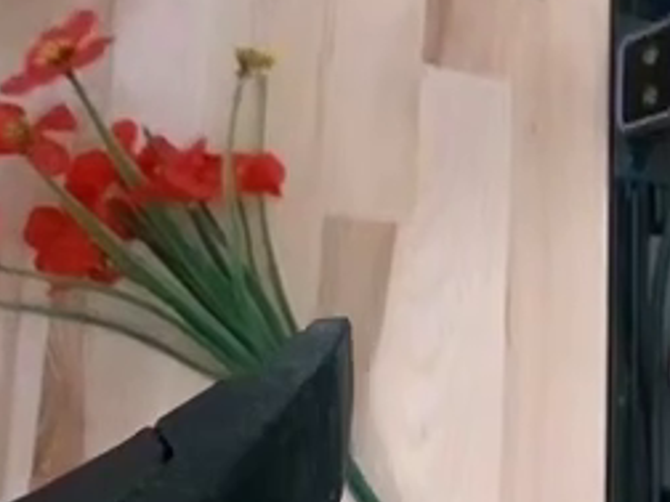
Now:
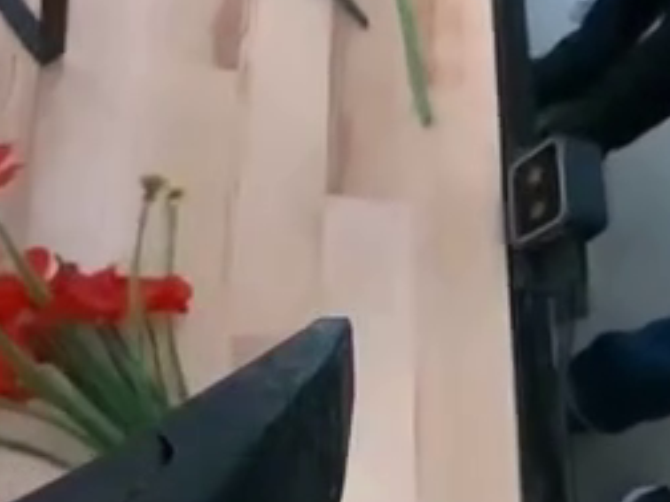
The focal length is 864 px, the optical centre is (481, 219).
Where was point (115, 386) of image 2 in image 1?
[207, 269]
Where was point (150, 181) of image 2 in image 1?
[244, 57]
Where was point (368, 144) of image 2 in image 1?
[469, 9]
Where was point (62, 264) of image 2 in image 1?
[150, 138]
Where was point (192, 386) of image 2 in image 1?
[281, 272]
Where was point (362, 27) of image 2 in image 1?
out of view
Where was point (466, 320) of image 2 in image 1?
[563, 207]
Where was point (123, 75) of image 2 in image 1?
out of view
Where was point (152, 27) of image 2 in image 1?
out of view
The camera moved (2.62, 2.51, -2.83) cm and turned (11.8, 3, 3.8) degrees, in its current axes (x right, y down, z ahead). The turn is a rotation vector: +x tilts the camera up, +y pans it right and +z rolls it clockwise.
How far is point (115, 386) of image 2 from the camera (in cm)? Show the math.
Match in image 1: (207, 269)
Lens distortion: small
Corrected for the turn = (207, 269) rotated by (-11.8, -3, -3.8) degrees = (155, 476)
Disparity in y = 476 - 386 = 90 px
Pixels from centre = 476 - 219 = 257 px
Depth = (focal length * move down - pixels from centre * move ahead) / disparity = (864 * 2.51 - 257 * (-2.83)) / 90 = (2168.64 - (-727.31)) / 90 = 2895.95 / 90 = 32.2 cm
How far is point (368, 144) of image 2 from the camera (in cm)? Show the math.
Match in image 1: (469, 9)
Lens distortion: small
Corrected for the turn = (469, 9) rotated by (-11.8, -3, -3.8) degrees = (417, 193)
Disparity in x = 417 - 368 = 49 px
Pixels from centre = 417 - 481 = -64 px
Depth = (focal length * move right - pixels from centre * move ahead) / disparity = (864 * 2.62 - (-64) * (-2.83)) / 49 = (2263.68 - 181.12) / 49 = 2082.56 / 49 = 42.5 cm
